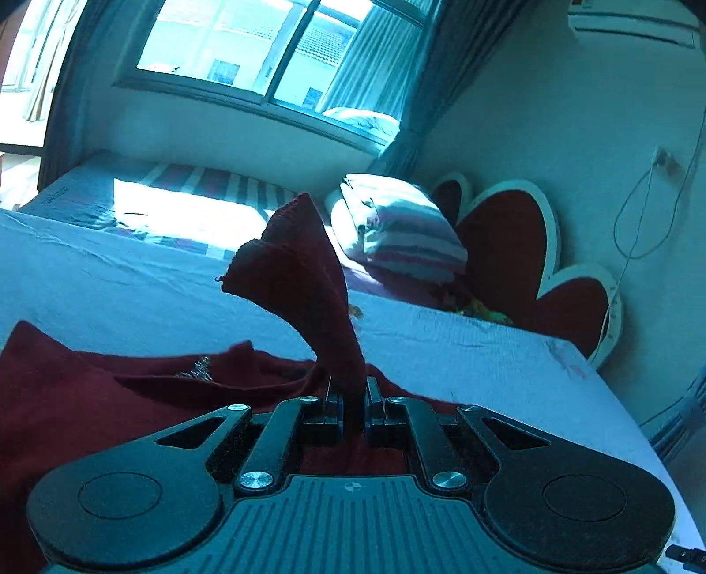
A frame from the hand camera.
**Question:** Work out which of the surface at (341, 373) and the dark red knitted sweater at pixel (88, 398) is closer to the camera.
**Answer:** the surface at (341, 373)

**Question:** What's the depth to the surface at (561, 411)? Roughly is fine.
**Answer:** about 40 cm

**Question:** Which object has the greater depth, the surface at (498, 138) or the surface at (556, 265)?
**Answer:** the surface at (498, 138)

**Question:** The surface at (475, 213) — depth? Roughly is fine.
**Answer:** about 153 cm

